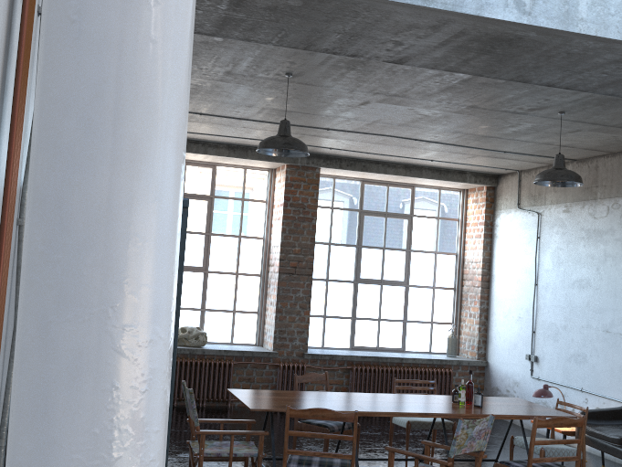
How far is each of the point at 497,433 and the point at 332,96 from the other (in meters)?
5.72

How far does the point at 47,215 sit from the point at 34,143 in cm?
8

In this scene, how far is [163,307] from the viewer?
77 centimetres

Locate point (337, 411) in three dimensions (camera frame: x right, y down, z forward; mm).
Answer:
(209, 1404, 6431)

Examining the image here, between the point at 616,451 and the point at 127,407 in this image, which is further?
the point at 616,451

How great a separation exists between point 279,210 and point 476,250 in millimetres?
3466

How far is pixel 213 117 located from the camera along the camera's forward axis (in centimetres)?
1007

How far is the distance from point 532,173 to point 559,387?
3238mm

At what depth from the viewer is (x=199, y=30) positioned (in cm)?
477

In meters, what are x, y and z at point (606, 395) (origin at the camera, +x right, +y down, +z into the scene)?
(3.75, 2.05, 10.33)

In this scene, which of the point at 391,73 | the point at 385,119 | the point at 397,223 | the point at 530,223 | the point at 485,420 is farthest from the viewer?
the point at 397,223

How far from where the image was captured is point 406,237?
45.5 ft

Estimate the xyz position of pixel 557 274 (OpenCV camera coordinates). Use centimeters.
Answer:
(351, 58, 1157)

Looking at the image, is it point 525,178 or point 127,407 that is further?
point 525,178

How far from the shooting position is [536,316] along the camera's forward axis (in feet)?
39.4

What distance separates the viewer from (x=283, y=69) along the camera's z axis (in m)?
7.45

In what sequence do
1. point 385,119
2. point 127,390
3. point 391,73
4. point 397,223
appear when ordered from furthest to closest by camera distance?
point 397,223, point 385,119, point 391,73, point 127,390

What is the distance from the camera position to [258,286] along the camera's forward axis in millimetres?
13771

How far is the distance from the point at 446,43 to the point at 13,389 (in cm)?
425

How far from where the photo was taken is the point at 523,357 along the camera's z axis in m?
12.3

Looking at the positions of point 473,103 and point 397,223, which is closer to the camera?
point 473,103

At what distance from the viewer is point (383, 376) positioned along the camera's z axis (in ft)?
41.5

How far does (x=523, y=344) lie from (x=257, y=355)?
402cm
